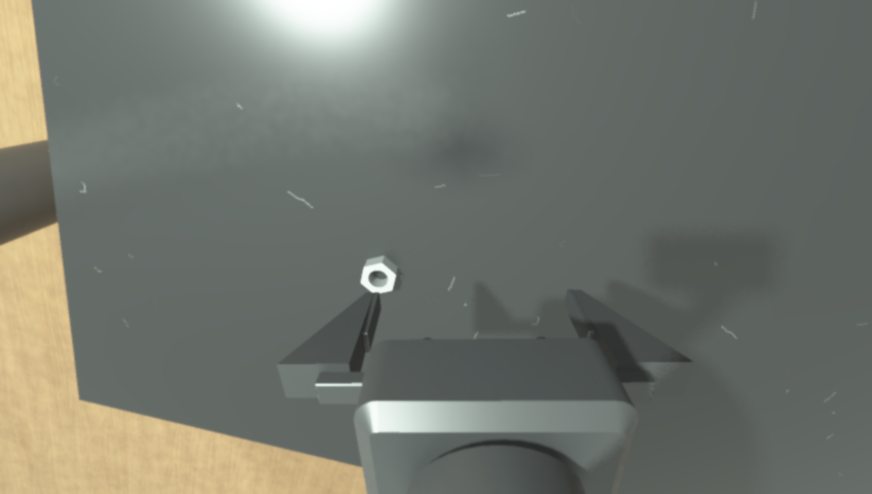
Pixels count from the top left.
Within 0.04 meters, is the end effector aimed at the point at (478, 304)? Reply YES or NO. NO
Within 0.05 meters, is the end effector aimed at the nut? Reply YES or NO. NO
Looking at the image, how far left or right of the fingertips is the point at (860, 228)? Approximately 0.302 meters to the right.
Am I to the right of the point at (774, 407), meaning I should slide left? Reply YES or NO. NO
